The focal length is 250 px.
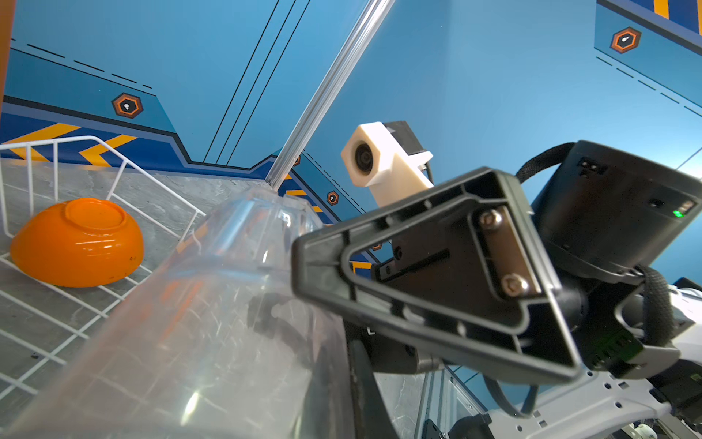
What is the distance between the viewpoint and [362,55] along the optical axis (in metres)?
0.743

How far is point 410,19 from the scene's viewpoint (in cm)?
67.8

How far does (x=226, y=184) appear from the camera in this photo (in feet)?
2.212

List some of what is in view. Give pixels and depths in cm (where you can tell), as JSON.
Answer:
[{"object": "clear glass", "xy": [212, 304]}, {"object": "orange bowl", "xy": [76, 243], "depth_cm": 27.2}]

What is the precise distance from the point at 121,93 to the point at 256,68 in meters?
0.270

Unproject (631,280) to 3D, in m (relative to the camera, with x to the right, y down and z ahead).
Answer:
(0.159, 0.033, 0.135)

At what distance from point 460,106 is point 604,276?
0.609 metres

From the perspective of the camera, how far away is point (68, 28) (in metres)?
0.342

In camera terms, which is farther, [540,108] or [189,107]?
[540,108]

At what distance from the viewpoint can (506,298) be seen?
79 millimetres

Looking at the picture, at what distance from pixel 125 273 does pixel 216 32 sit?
433mm

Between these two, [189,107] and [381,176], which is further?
[189,107]

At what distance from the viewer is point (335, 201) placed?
815mm

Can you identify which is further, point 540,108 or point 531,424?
point 540,108

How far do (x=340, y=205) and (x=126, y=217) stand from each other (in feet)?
1.838

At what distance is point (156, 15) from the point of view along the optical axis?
399 mm

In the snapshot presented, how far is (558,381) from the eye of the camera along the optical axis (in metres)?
0.066

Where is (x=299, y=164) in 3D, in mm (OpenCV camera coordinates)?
(-150, -168, 865)
